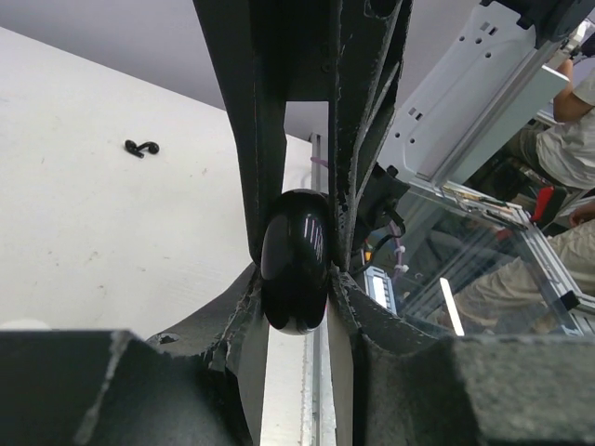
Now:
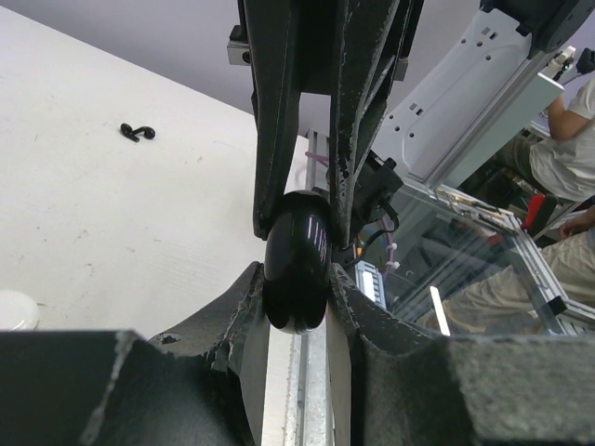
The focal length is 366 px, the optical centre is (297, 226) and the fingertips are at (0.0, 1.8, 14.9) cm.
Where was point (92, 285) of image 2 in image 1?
[105, 308]
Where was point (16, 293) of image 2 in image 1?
[32, 320]
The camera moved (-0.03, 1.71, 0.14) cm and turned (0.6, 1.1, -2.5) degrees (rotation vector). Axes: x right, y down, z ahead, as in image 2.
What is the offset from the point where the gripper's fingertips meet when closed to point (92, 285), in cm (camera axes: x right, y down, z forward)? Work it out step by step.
In image 1: (105, 308)
Lens distortion: small
With the camera's turn undone = (105, 308) rotated by (-0.6, -1.1, 2.5) degrees = (92, 304)
Parallax in y = 304 - 285 = 19 px
Pixels from centre = 304 - 226 = 78 px
Depth = (focal length * move down - pixels from centre * move ahead) / parallax = (366 * 1.71 - 78 * 0.14) / 19 = (625.86 - 10.92) / 19 = 614.94 / 19 = 32.4 cm
Right of the camera: about -18.4 cm
Down from the camera: about 5.3 cm
From the fingertips = (right, down, depth) - fingertips = (-18.4, 5.3, 32.4) - (0.0, 1.8, 14.9) = (-18.4, 3.5, 17.5) cm
Would closing now pinch that exact spot? no
